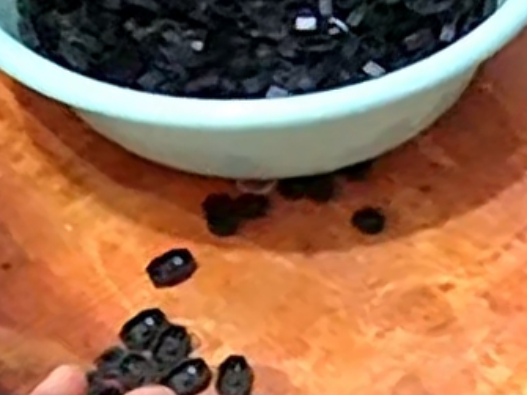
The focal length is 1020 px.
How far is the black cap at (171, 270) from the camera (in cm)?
48.3
